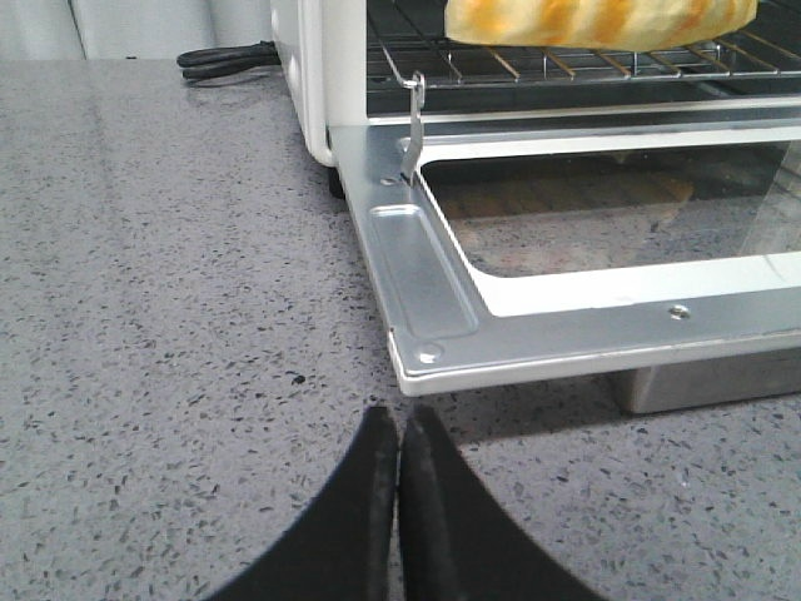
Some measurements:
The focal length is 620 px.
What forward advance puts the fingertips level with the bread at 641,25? 6.8 inches
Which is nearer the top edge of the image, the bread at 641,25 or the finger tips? The bread at 641,25
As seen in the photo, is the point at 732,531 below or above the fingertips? Below
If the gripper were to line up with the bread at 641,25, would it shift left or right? Right
